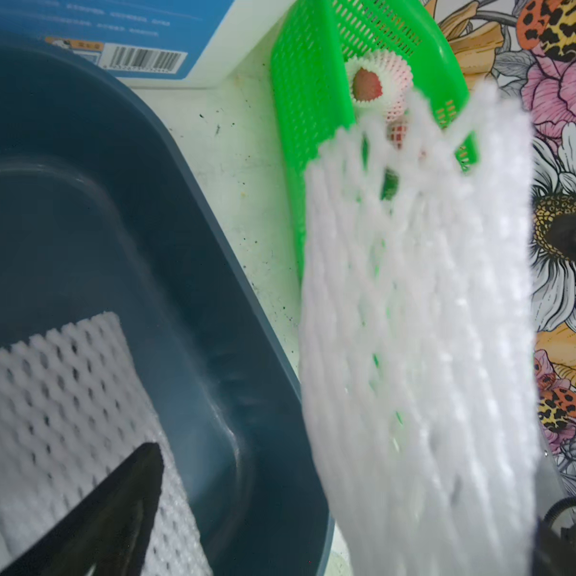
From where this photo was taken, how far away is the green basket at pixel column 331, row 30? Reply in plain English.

203 millimetres or so.

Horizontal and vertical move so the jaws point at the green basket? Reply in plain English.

It needs 17 millimetres right and 126 millimetres up.

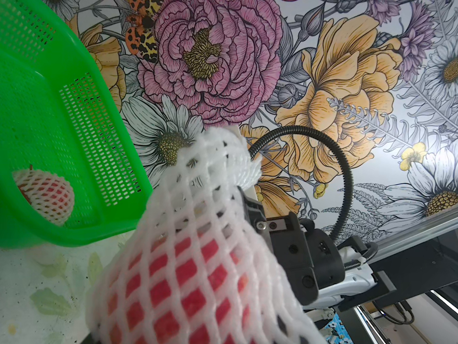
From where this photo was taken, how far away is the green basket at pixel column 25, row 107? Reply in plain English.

358 millimetres or so.

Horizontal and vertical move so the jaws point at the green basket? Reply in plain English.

It needs 267 millimetres left and 44 millimetres up.

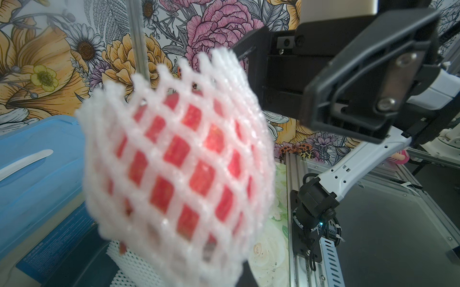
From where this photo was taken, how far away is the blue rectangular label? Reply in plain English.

278 millimetres or so.

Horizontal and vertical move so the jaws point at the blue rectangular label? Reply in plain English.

It needs 317 millimetres left and 216 millimetres down.

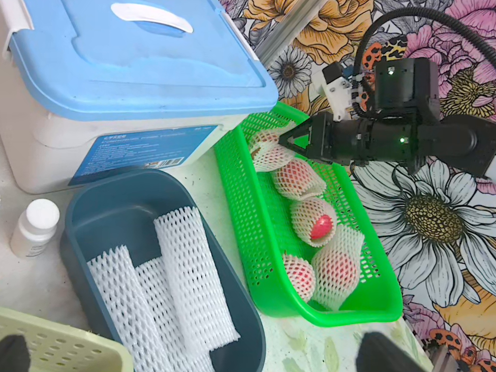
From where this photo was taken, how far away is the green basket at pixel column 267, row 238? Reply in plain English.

435 millimetres or so.

